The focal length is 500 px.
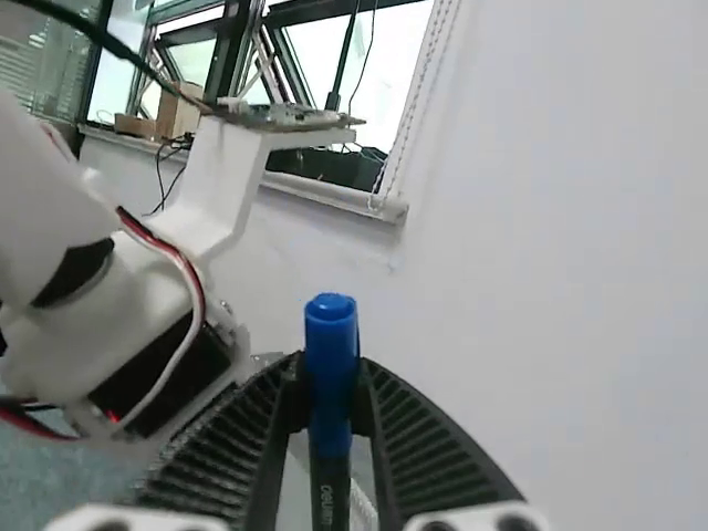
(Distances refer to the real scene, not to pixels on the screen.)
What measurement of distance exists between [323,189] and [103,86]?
191.5 cm

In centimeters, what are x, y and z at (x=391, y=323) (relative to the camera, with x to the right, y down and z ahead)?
(3.6, 7.6, 65.7)

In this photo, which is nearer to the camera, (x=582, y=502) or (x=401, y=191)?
(x=582, y=502)

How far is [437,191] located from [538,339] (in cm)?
22.5

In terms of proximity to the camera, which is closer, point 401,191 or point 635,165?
point 635,165

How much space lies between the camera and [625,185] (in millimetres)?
465

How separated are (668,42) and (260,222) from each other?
27.17 inches

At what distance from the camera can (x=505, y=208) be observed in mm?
555

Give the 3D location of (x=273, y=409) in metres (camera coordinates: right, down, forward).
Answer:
(-0.019, 0.030, 0.104)

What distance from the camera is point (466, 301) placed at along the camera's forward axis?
57.5 centimetres

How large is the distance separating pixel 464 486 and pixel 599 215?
45.3 cm

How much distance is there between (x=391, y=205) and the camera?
673 mm

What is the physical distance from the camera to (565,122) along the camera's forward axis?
1.693 ft

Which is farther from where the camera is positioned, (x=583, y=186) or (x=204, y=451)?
(x=583, y=186)

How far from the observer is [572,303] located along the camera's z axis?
0.484m

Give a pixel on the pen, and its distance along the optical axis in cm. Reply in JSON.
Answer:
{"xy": [330, 333], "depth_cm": 11.7}

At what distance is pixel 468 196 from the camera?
593mm

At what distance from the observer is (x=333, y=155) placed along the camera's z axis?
0.853 metres
